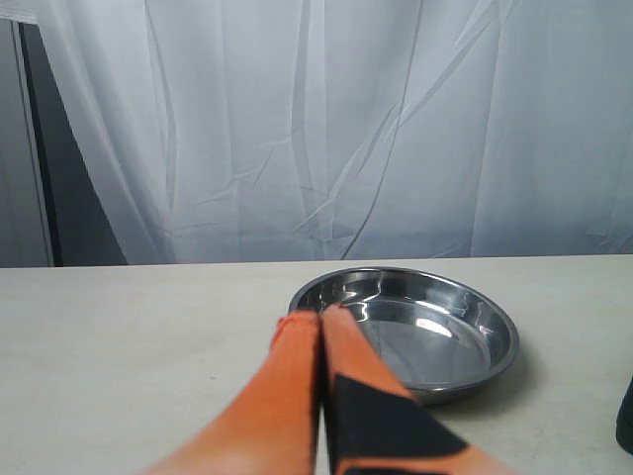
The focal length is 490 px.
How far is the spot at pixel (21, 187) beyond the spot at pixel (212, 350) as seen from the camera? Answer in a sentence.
Seen from the camera, the spot at pixel (21, 187) lies further off than the spot at pixel (212, 350) by about 9 inches.
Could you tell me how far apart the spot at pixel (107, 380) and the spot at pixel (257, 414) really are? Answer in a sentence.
As the crow flies, the spot at pixel (107, 380) to the spot at pixel (257, 414) is 15 inches.
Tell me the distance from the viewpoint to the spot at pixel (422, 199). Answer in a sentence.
Seen from the camera, the spot at pixel (422, 199) lies at a depth of 28 inches.
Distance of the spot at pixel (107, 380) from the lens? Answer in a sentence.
The distance from the camera to the spot at pixel (107, 380) is 16 inches.
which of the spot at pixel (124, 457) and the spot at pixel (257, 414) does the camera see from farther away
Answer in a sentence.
Between the spot at pixel (124, 457) and the spot at pixel (257, 414), the object deeper in the scene is the spot at pixel (124, 457).
